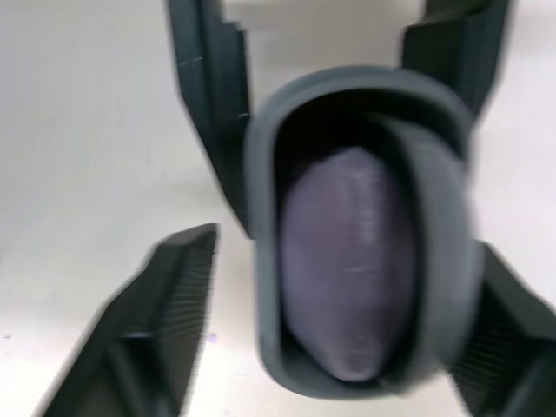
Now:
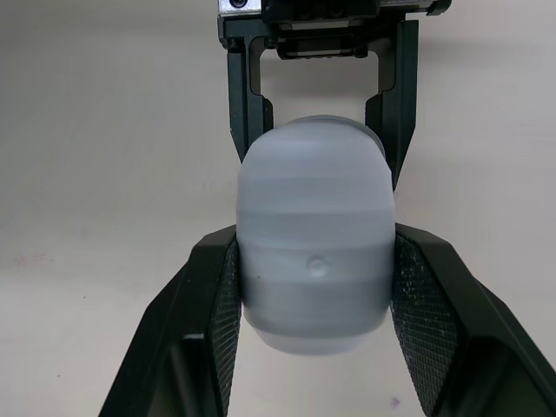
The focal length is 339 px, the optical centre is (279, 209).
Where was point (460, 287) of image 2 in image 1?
on the gripper
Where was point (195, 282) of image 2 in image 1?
on the gripper
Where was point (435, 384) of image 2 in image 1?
on the gripper
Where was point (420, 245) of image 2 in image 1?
on the gripper
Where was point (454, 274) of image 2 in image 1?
on the gripper
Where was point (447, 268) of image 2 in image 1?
on the gripper
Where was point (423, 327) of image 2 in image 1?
on the gripper
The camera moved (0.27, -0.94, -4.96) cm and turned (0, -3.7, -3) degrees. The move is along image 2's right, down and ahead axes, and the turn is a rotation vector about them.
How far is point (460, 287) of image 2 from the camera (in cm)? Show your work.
Match in image 1: it moves with the camera, so can't triangulate
Estimated depth ≈ 6.3 cm
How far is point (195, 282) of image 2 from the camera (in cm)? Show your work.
Match in image 1: it moves with the camera, so can't triangulate
Estimated depth ≈ 6.7 cm
